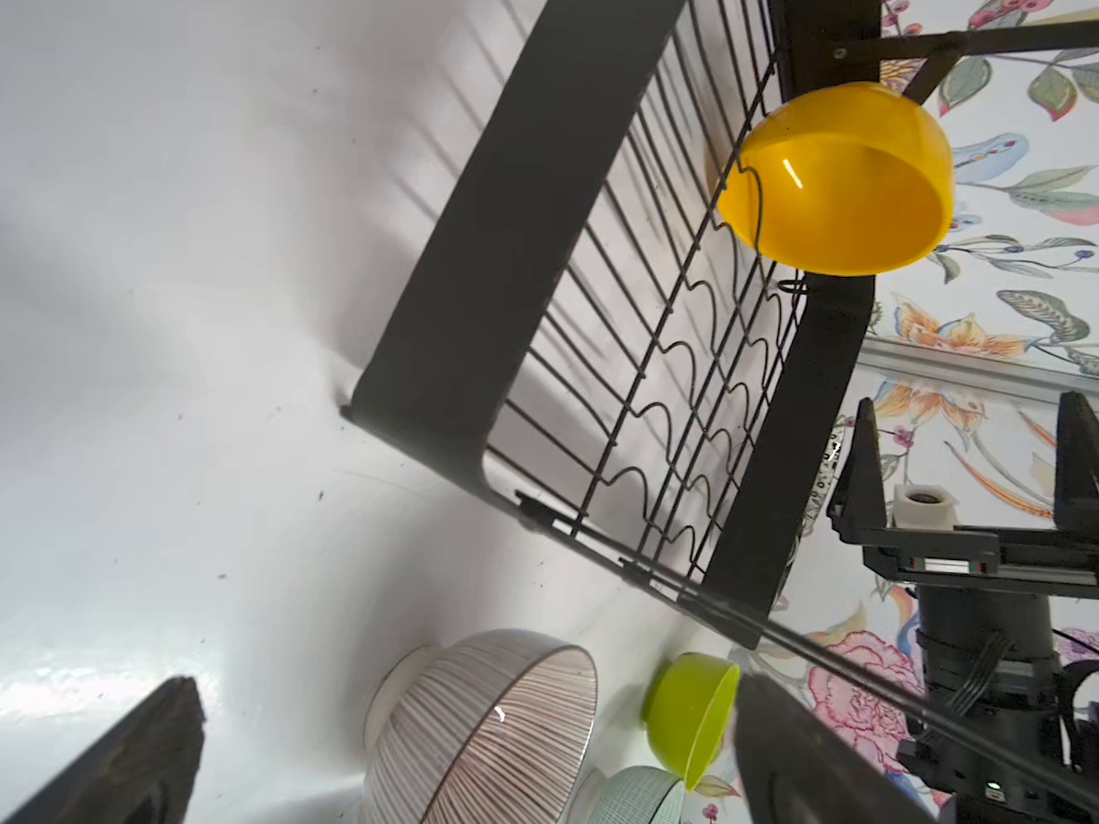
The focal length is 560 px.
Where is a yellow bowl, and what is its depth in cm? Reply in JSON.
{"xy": [843, 167], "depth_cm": 30.6}
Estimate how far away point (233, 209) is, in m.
0.139
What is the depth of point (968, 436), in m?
0.722
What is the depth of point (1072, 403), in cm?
31.3
